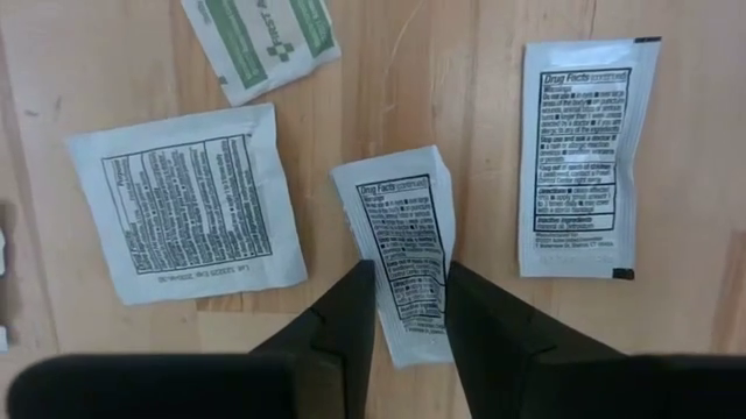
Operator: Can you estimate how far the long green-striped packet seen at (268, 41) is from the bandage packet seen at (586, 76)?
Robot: 0.078 m.
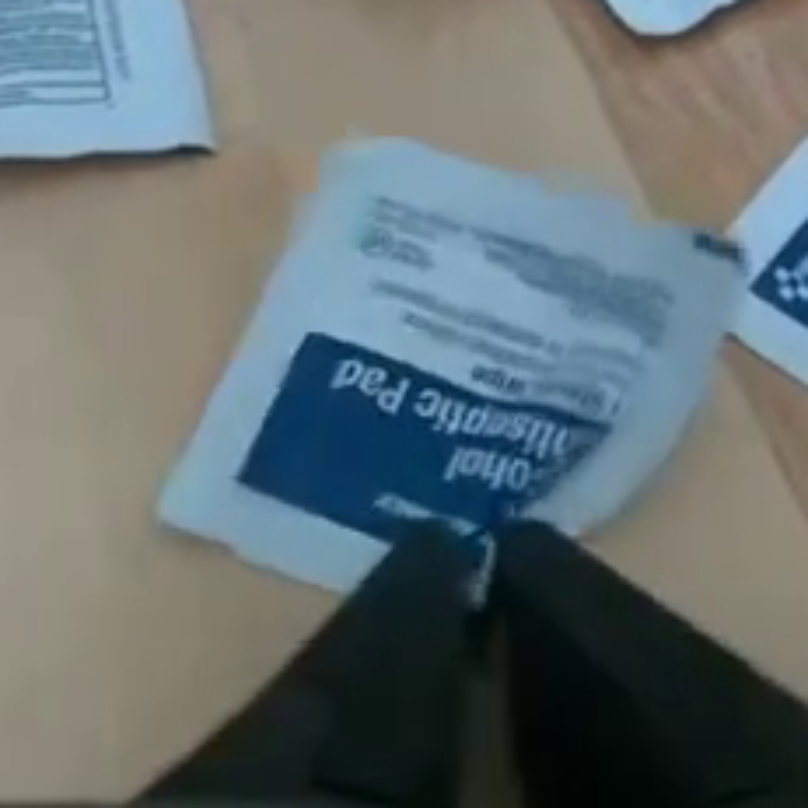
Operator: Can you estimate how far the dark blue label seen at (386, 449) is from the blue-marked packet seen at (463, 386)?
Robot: 0.010 m.
